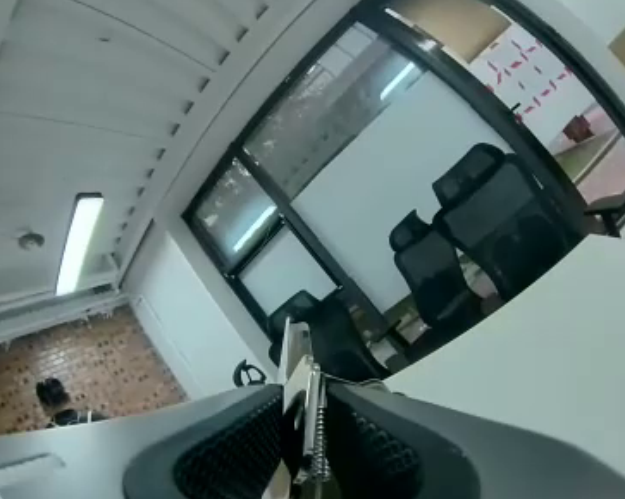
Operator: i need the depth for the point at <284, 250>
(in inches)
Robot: 83.4 in
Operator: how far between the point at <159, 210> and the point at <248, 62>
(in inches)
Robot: 60.0 in
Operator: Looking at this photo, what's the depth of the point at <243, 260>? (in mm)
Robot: 2256 mm
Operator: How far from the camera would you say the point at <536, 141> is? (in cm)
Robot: 135.0 cm
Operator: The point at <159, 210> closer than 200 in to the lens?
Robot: yes
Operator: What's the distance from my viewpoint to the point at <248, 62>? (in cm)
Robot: 163.5 cm
